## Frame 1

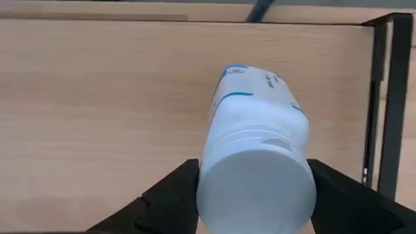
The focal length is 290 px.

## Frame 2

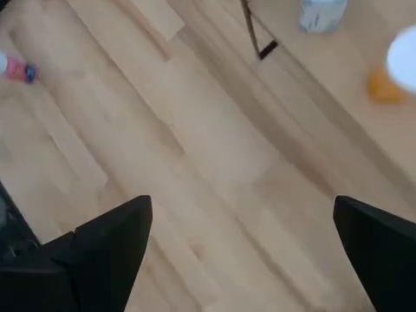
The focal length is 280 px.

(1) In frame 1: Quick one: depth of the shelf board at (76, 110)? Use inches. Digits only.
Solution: 7.8
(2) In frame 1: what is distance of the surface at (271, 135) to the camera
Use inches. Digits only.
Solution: 3.7
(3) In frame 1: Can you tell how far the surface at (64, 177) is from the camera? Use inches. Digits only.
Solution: 8.0
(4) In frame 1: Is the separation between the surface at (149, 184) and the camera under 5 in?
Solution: no
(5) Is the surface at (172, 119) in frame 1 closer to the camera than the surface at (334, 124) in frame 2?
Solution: yes
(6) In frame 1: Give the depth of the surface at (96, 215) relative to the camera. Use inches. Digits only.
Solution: 8.1
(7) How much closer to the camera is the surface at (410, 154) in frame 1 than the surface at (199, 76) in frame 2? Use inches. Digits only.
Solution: 4.6
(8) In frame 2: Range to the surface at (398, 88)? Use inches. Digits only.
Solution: 7.9
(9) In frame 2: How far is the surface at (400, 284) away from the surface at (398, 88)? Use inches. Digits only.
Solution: 7.1
